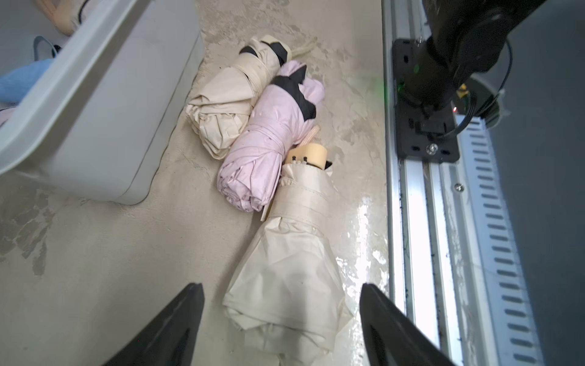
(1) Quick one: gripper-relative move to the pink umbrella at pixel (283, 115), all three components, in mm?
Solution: right: 0 millimetres, up: 45 millimetres, forward: 161 millimetres
